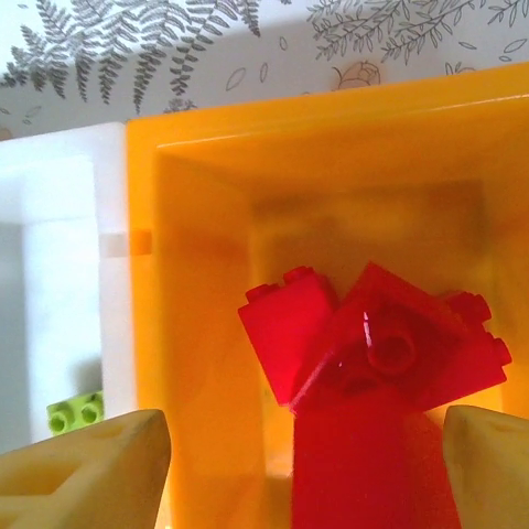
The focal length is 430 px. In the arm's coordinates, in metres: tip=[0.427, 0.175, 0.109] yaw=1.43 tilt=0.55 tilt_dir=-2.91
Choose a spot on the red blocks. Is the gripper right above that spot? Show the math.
Red blocks: at (375, 343)
Spot straight below the gripper: (331, 392)
Error right in the picture ≈ 0.013 m
Error up in the picture ≈ 0.014 m
Picture right, in the arm's axes = (cos(yaw), sin(yaw)) = (cos(1.43), sin(1.43)) = (0.140, 0.990)
Picture up, in the arm's axes = (-sin(yaw), cos(yaw)) = (-0.990, 0.140)
Move = error right × picture right + error up × picture up = 0.013 × (0.140, 0.990) + 0.014 × (-0.990, 0.140) = (-0.012, 0.015) m
Goal = tip + move = (0.427, 0.175) + (-0.012, 0.015) = (0.415, 0.190) m
Distance to move = √((-0.012)² + 0.015²) = 0.019 m
Lined up (within 0.02 m)? 0.019 < 0.02, so yes
